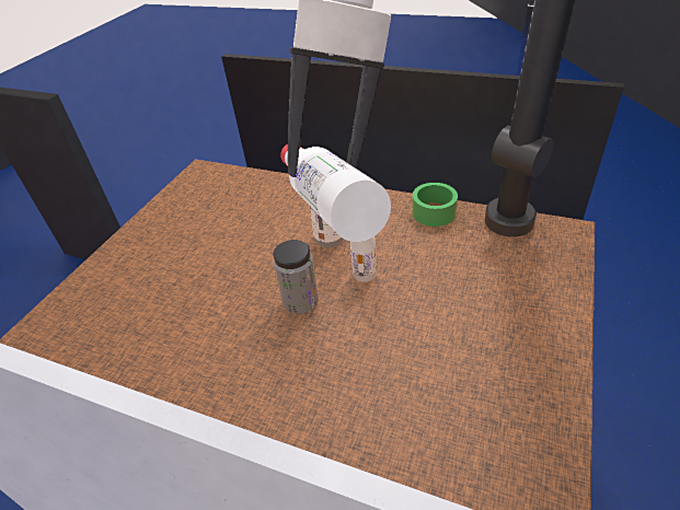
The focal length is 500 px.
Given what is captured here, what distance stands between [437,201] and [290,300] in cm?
43.7

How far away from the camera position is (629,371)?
1.815m

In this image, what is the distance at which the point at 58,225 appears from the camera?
2.387 metres

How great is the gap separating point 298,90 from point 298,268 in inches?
15.23

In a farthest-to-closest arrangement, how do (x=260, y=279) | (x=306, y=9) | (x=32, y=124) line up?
(x=32, y=124), (x=260, y=279), (x=306, y=9)

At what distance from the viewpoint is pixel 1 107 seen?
1947mm

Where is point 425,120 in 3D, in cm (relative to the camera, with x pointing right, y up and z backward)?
(22.2, 34.9, -128.3)

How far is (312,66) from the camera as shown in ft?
4.254

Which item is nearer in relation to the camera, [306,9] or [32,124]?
[306,9]

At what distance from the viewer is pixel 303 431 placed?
74.2 cm

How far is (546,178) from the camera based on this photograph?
126.6 cm

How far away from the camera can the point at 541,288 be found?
35.86 inches

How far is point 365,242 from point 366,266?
0.183 feet

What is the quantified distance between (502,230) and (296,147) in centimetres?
61.9

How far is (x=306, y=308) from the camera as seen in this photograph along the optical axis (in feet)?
2.942

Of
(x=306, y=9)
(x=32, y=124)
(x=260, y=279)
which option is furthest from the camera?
(x=32, y=124)

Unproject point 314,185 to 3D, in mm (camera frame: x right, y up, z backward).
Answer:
(-25, 68, -487)

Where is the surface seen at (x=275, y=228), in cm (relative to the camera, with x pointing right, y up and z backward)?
(-14.3, 5.9, -109.9)

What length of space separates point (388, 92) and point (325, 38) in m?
0.840

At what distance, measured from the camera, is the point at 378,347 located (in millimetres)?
842

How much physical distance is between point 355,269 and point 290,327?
0.540 ft

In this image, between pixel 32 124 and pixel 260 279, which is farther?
pixel 32 124
